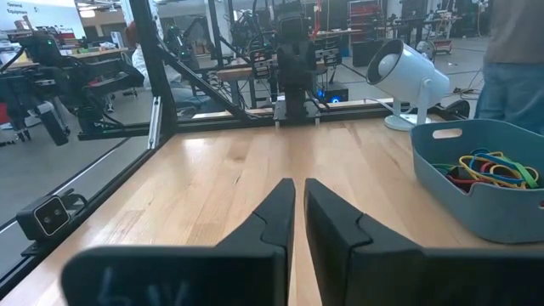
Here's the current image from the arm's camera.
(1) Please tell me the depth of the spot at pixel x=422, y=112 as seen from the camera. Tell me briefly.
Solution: Roughly 60.6 cm from the viewpoint.
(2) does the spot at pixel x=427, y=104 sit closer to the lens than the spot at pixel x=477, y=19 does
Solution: Yes.
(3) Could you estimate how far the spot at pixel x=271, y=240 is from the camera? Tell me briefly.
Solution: Depth: 6.1 cm.
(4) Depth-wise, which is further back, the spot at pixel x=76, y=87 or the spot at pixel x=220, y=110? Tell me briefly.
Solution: The more distant is the spot at pixel x=220, y=110.
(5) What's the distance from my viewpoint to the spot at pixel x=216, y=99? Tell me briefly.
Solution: The camera is 75.3 cm from the spot at pixel x=216, y=99.
